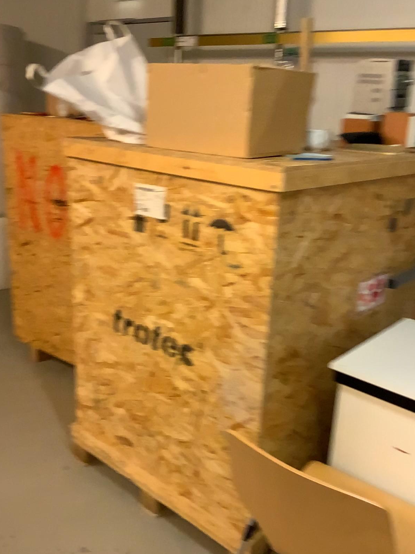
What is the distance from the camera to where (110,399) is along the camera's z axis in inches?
86.5

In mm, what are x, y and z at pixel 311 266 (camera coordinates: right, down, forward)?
(339, -35, 1806)

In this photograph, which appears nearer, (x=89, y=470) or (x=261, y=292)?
(x=261, y=292)

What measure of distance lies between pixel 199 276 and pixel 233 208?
260mm

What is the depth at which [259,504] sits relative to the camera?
1.35 metres

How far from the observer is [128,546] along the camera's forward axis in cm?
200

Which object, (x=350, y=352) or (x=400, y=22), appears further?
(x=400, y=22)

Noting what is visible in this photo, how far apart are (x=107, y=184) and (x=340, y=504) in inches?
50.9

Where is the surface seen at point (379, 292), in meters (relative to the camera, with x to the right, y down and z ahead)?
(0.71, 0.06, 2.28)

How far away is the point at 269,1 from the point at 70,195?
2452 mm

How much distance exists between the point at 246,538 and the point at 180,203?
1.12 meters

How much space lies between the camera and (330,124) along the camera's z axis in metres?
3.58

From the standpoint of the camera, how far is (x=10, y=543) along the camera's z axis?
6.52ft

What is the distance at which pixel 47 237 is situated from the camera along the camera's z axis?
9.68 ft

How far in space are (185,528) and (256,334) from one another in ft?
3.01

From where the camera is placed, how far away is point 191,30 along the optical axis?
4.22 meters

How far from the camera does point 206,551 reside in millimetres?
1984

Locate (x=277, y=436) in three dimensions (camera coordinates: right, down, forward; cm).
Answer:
(24, 55, 191)

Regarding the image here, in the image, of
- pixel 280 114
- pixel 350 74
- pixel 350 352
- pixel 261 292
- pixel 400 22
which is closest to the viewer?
pixel 261 292

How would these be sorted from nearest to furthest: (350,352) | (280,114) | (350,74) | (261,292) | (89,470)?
(261,292), (280,114), (350,352), (89,470), (350,74)

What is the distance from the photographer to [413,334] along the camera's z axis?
6.68 feet

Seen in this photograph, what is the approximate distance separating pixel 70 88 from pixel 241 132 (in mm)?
714

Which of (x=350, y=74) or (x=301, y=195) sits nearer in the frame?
(x=301, y=195)
